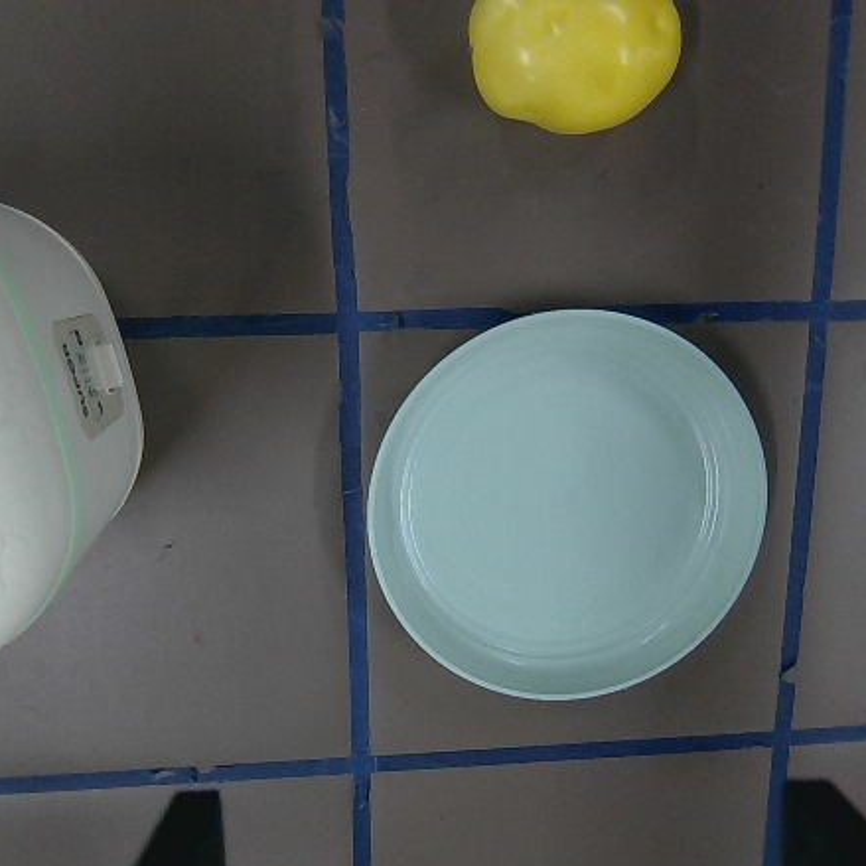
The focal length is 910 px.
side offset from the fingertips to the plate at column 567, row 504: 0.058 m to the right.
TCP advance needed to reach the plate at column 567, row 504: 0.312 m.
